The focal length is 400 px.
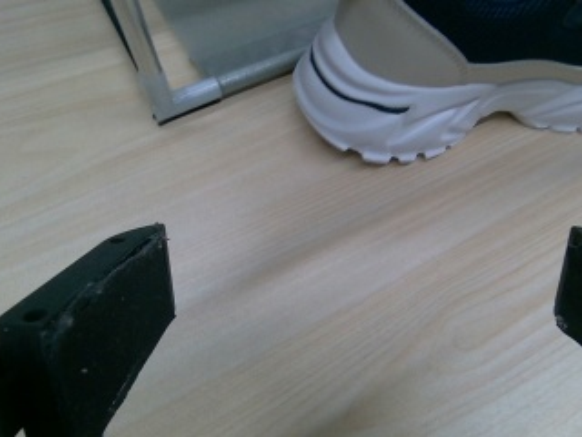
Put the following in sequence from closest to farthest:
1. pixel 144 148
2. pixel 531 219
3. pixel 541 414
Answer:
1. pixel 541 414
2. pixel 531 219
3. pixel 144 148

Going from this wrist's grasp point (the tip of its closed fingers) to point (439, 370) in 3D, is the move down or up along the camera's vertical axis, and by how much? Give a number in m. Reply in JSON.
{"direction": "down", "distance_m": 0.051}

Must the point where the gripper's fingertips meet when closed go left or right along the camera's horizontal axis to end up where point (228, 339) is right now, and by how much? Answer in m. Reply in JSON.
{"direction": "left", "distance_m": 0.044}

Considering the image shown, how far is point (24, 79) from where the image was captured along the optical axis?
8.96 inches

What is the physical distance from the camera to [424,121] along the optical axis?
179mm

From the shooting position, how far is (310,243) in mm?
175

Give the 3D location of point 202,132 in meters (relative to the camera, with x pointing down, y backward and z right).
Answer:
(-0.044, -0.207, -0.045)

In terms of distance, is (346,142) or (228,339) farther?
(346,142)

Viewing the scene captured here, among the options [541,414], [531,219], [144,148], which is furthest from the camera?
[144,148]

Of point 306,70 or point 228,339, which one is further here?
point 306,70

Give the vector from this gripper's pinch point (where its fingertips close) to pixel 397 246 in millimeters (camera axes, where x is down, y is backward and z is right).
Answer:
(5, -60, 27)

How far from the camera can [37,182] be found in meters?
0.193

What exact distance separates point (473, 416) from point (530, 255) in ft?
0.246

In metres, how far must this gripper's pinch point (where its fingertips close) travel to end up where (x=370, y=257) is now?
0.061

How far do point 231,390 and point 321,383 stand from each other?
3.3 centimetres

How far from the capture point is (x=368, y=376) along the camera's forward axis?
14.8 centimetres

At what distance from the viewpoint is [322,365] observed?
15.0cm

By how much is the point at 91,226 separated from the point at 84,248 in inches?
0.41

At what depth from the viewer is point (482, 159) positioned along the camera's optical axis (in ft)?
0.639

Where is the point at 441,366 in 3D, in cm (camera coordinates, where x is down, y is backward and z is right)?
(5.7, -14.8, 5.8)

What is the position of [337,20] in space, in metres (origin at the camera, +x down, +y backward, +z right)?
(-0.087, -0.173, 0.021)

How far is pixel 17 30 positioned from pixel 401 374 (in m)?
0.284

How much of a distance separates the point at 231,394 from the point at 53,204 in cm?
11.7

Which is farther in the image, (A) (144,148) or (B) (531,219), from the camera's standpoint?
(A) (144,148)

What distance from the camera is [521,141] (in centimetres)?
20.0

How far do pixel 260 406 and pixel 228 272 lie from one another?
5.4 cm

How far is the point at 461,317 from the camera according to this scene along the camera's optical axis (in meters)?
0.156
